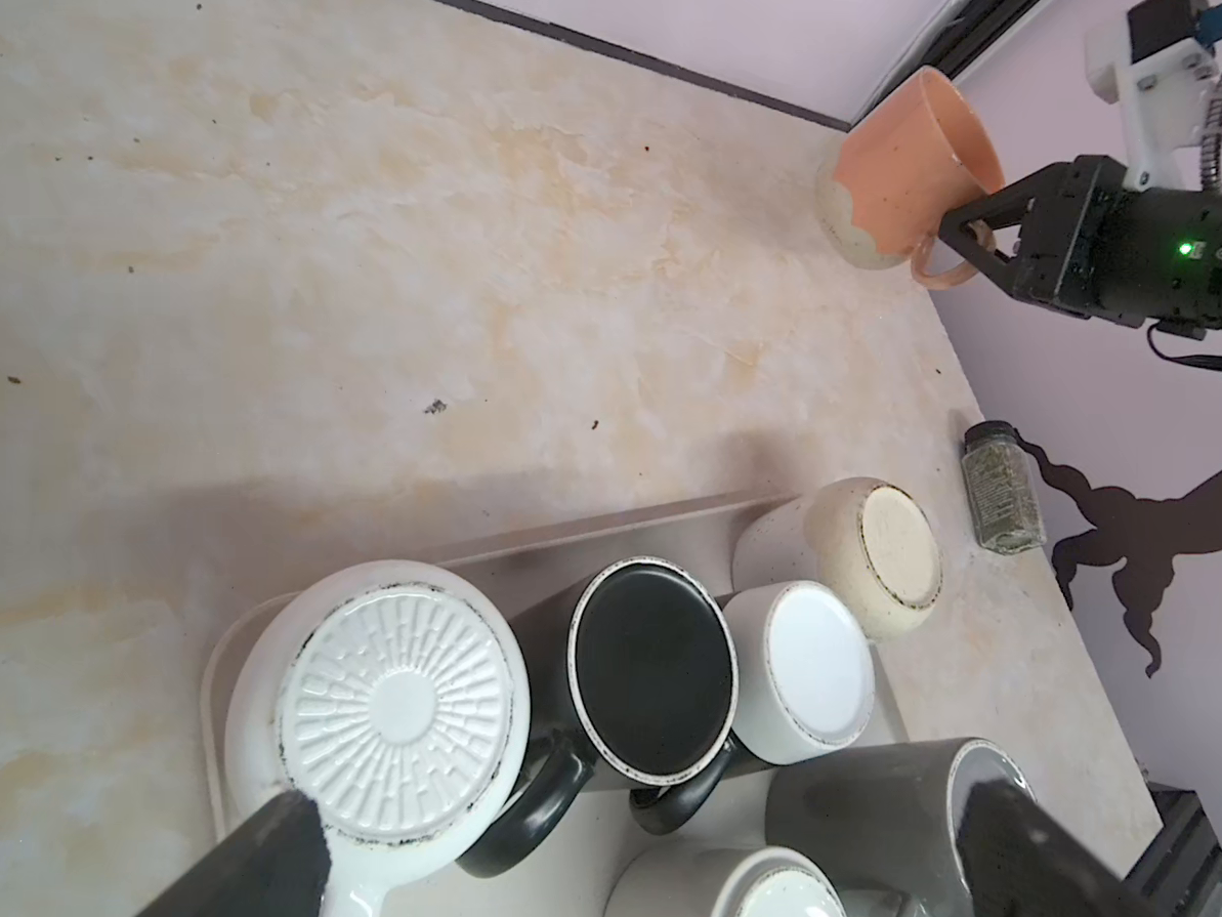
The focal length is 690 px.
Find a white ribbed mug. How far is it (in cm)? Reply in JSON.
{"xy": [407, 708], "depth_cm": 21.9}
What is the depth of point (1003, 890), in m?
0.086
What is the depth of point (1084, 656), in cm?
63.6
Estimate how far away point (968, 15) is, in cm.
73.8
